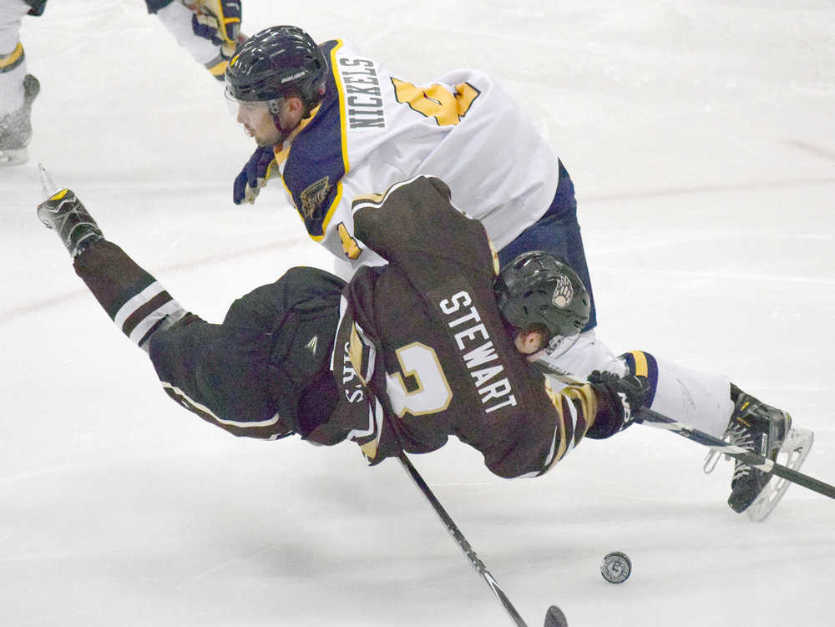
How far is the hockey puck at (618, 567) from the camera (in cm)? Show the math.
Edges: (616, 551), (616, 584)
Actual span ≈ 8.1 cm
Span in pixels = 584 - 551 = 33 px
Focal length ≈ 7050 px
Distance = focal length × actual span / span in pixels = 7050 × 8.1 / 33 = 1730.5 cm
